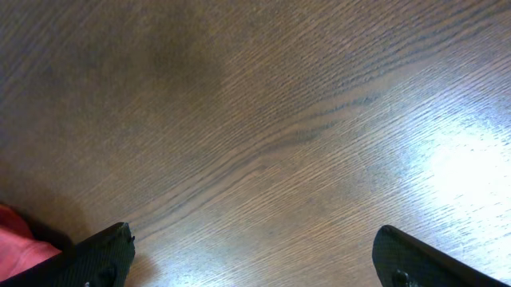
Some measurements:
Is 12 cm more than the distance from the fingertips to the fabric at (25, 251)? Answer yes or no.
No.
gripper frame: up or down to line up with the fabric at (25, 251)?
Down.
